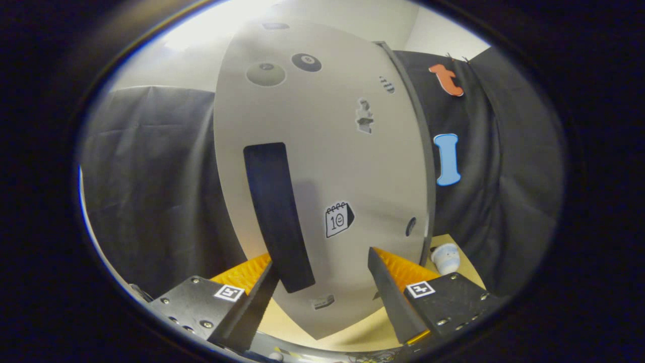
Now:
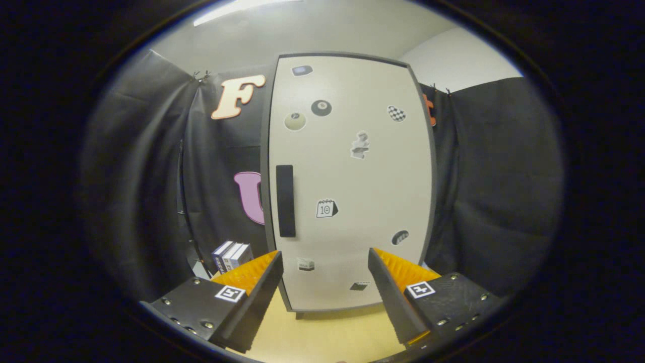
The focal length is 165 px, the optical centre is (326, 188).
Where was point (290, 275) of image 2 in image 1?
[310, 247]
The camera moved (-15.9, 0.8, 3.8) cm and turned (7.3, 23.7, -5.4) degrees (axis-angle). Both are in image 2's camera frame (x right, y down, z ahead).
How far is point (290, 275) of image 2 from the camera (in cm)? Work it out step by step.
In image 1: (310, 247)
Lens distortion: too large to triangulate
Depth by eye ~ 33.1 cm
